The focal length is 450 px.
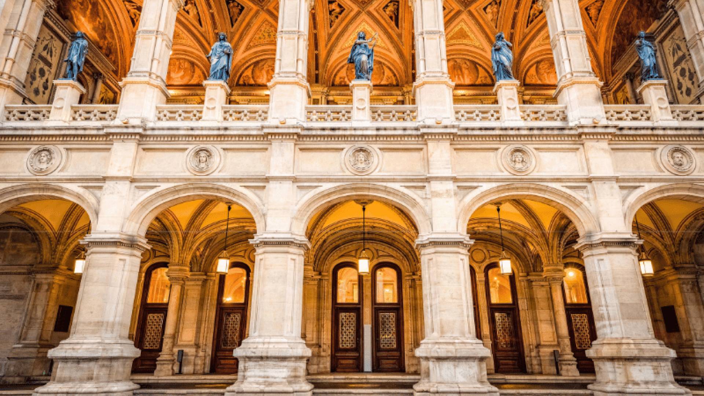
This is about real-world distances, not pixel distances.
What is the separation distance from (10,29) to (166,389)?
11.1 metres

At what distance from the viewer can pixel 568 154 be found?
11.4 meters

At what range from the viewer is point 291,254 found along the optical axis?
413 inches

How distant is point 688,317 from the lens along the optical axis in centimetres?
1396

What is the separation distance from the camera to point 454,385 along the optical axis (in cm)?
928

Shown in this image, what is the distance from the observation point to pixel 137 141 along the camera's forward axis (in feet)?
37.6

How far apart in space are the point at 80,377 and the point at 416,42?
11.8 metres

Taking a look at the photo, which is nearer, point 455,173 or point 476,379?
point 476,379

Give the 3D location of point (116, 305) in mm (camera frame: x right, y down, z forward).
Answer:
(-5416, 2466, 10242)

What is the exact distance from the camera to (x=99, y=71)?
16.8m

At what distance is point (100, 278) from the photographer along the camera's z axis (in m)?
10.3

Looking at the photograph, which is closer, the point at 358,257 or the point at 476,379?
the point at 476,379

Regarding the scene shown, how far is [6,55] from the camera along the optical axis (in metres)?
12.5

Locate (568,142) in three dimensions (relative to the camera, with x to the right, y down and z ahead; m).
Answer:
(5.57, -1.42, 11.47)

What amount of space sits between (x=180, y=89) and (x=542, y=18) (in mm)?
15223

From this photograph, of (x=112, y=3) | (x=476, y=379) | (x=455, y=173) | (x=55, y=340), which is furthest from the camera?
(x=112, y=3)

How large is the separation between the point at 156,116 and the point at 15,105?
3767 millimetres

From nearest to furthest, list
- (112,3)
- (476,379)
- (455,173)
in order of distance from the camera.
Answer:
(476,379)
(455,173)
(112,3)

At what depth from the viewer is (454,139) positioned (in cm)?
1147

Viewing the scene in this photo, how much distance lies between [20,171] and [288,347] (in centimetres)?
827

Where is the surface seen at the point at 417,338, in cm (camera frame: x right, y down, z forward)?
(230, 496, 1573)

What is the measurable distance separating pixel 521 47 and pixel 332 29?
7901 mm
